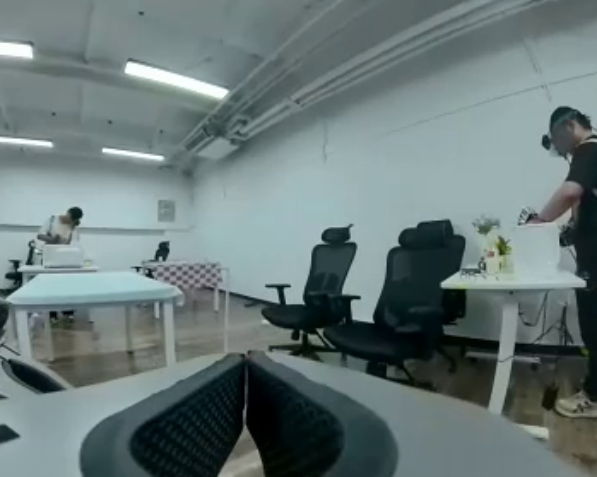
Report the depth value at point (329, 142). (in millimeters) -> roughly 3267 mm
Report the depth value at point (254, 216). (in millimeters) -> roughly 4304 mm
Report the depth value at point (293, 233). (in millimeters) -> roughly 3671 mm
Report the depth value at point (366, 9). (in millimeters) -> roughly 2061 mm
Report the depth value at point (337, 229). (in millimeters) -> roughly 2345 mm
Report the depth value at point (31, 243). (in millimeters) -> roughly 3408 mm
